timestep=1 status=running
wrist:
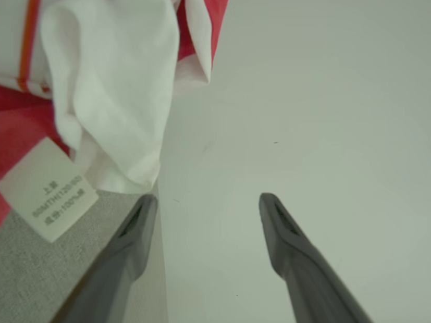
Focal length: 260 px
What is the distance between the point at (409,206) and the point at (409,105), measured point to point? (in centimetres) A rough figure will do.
About 25 centimeters.
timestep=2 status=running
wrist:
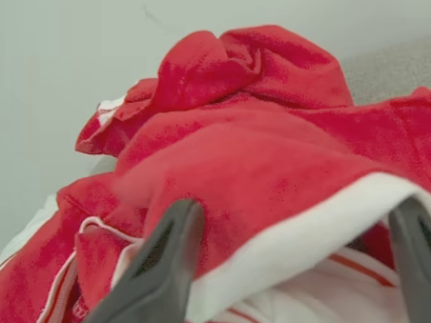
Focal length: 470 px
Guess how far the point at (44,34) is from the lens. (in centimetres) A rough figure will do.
About 54 centimeters.
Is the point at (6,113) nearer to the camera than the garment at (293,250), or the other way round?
The garment at (293,250).
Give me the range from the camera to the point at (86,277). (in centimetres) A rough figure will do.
About 19 centimeters.
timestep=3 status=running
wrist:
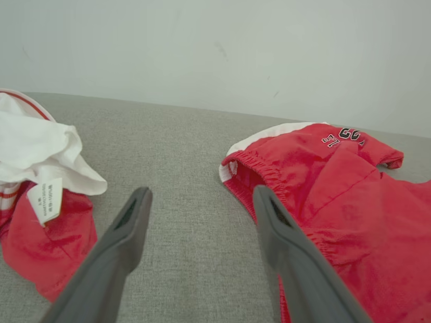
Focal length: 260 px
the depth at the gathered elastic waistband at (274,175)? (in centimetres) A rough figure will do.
About 22 centimeters.
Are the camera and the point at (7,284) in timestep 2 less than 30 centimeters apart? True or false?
True.
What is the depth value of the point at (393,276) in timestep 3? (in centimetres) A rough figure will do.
About 21 centimeters.
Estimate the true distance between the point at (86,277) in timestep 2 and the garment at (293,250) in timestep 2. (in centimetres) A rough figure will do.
About 12 centimeters.
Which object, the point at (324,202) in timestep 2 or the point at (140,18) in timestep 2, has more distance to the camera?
The point at (140,18) in timestep 2.
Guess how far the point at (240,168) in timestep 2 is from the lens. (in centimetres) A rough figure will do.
About 11 centimeters.
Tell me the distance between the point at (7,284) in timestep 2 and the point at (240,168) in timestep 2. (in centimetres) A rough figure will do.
About 17 centimeters.
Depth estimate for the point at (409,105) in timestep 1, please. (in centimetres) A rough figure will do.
About 51 centimeters.
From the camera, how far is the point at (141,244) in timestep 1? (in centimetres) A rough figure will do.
About 8 centimeters.
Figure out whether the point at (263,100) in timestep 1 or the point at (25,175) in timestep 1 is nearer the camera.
The point at (25,175) in timestep 1.
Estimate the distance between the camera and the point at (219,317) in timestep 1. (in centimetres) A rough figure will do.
About 93 centimeters.
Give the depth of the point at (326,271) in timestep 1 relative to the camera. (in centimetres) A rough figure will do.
About 7 centimeters.
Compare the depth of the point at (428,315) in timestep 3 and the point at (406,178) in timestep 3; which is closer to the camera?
The point at (428,315) in timestep 3.
